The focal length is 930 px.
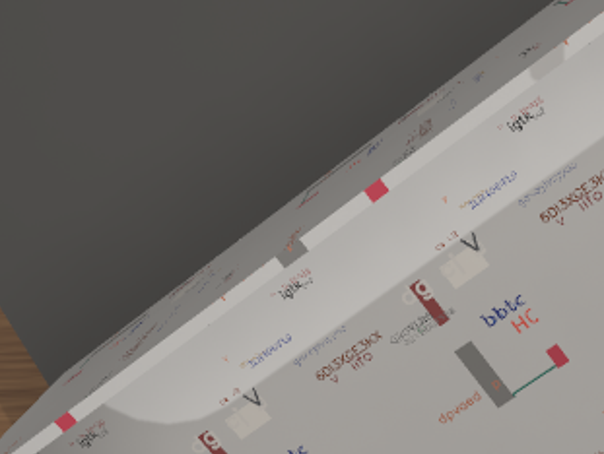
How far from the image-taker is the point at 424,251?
0.860 feet

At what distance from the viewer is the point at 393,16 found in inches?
9.91

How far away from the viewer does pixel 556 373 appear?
266mm

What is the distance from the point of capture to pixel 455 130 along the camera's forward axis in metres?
0.171

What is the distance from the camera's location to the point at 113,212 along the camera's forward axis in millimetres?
274

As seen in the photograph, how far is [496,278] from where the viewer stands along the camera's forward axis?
0.261 meters

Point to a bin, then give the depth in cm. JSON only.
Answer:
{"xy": [550, 383], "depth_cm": 26.6}

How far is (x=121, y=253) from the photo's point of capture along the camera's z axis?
27.7 centimetres
